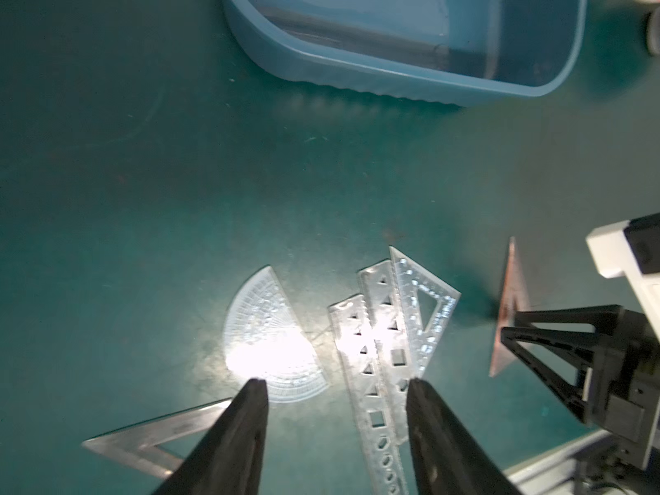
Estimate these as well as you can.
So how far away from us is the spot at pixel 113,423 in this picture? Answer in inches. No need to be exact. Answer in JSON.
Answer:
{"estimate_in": 7}
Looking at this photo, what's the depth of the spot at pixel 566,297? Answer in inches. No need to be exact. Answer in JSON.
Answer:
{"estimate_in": 12}
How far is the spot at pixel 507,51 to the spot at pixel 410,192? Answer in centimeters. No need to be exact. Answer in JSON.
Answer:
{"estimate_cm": 14}
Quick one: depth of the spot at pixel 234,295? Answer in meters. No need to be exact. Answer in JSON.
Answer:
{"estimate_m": 0.19}
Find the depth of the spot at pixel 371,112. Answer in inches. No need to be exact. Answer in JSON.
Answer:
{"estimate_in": 8}
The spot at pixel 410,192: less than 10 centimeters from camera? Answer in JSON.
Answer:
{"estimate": false}
